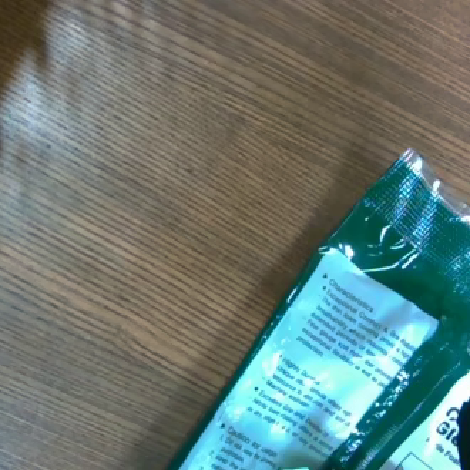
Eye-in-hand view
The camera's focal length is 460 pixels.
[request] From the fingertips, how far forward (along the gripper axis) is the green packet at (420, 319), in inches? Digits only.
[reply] 3.1
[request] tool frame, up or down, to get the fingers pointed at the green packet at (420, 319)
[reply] down
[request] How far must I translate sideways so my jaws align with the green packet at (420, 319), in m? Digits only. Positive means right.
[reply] 0.079
